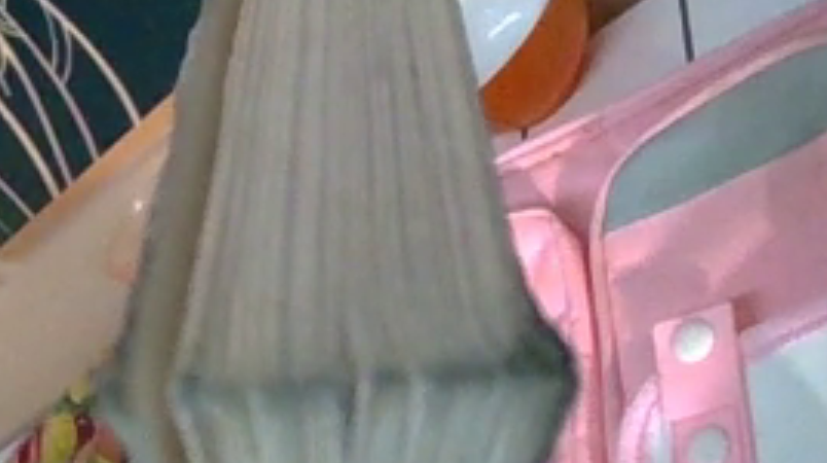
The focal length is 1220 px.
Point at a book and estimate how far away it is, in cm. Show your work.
Position in the image: (340, 384)
Opposite edges: (118, 343), (513, 260)
Size in the image = √((513 − 118)² + (343 − 260)²) = 404 px
True size ≈ 1.7 cm
Distance from the camera = focal length × true size / size in the image = 1220 × 1.7 / 404 = 5.1 cm
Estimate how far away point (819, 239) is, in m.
0.338
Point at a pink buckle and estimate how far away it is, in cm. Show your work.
Position in the image: (695, 353)
Opposite edges: (662, 410), (744, 396)
Size in the image = √((744 − 662)² + (410 − 396)²) = 83 px
True size ≈ 2.4 cm
Distance from the camera = focal length × true size / size in the image = 1220 × 2.4 / 83 = 35.3 cm
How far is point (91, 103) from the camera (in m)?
0.755
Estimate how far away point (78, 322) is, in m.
0.894
